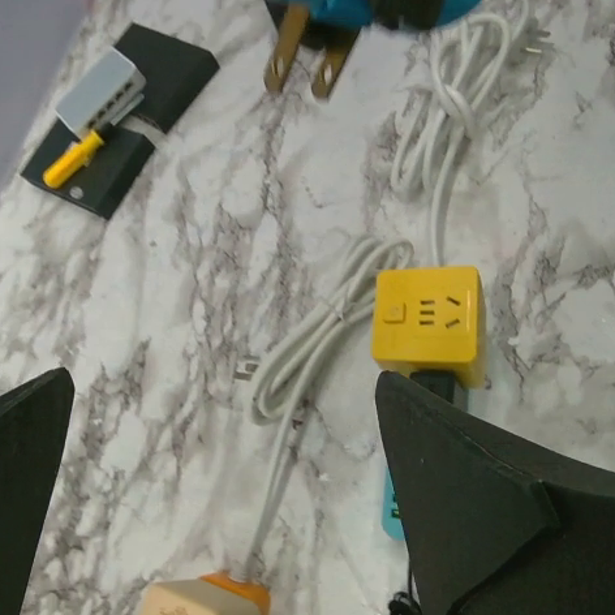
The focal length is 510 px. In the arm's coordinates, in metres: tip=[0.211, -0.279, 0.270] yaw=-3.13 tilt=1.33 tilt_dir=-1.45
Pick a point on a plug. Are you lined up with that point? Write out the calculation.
Plug: pixel (211, 598)
Going straight down, the gripper lands at: (386, 481)
Offset right in the image ≈ -0.100 m
Offset up in the image ≈ -0.071 m
Image right, in the arm's axes = (cos(yaw), sin(yaw)) = (cos(-3.13), sin(-3.13)) = (-1.000, -0.012)
Image up, in the arm's axes = (-sin(yaw), cos(yaw)) = (0.012, -1.000)
Move = offset right × image right + offset up × image up = -0.100 × (-1.000, -0.012) + (-0.071) × (0.012, -1.000) = (0.099, 0.072) m
New position = tip + move = (0.211, -0.279) + (0.099, 0.072) = (0.310, -0.207) m
Distance to move = √(0.099² + 0.072²) = 0.122 m
Lined up (within 0.02 m)? 0.122 ≥ 0.02, so no
